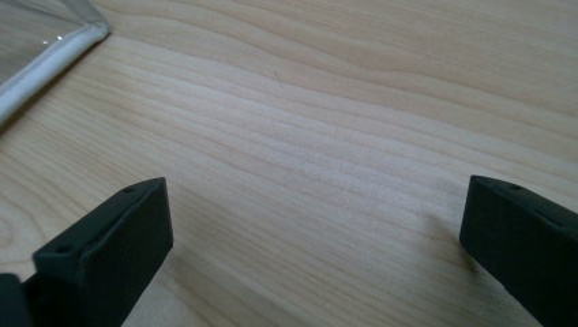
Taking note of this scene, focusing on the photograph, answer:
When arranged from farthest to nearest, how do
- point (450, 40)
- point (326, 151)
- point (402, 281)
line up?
point (450, 40) → point (326, 151) → point (402, 281)

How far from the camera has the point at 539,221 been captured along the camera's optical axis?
61 mm

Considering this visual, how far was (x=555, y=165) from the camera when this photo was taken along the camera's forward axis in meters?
0.11

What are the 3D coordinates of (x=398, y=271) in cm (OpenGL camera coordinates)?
(3.5, -3.5, -9.5)

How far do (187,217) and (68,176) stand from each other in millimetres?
52

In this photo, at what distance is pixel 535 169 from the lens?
4.31 inches

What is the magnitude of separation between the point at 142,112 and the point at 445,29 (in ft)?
0.48

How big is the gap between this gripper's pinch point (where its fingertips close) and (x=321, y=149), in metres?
0.01

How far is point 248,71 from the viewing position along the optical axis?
135 mm

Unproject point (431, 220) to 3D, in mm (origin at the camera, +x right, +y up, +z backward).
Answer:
(49, -20, -102)

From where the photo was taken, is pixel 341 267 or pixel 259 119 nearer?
pixel 341 267

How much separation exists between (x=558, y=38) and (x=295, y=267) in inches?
6.37

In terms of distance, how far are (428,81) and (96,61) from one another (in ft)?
0.51

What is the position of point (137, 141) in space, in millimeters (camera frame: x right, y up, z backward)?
(-61, 9, -120)

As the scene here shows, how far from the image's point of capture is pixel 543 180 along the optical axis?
0.11 metres

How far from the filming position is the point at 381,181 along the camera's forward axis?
0.357ft

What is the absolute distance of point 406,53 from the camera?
0.14 metres

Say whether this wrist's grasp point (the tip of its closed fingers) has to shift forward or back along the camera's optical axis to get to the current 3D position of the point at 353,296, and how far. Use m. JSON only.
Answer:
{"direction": "back", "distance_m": 0.021}

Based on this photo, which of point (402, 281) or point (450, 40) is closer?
point (402, 281)

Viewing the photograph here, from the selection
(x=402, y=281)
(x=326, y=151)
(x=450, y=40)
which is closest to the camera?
(x=402, y=281)

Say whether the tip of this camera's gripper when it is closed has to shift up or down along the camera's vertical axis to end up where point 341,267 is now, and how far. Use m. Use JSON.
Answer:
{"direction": "down", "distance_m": 0.027}

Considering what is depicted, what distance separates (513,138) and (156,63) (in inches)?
6.19

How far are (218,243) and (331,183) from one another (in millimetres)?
45

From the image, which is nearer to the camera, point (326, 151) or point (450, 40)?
point (326, 151)

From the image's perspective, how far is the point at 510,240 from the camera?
6.8 centimetres

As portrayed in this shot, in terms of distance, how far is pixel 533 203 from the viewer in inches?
2.56

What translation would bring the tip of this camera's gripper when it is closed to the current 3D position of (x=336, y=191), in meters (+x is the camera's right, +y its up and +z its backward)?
(0.008, -0.004, 0.005)
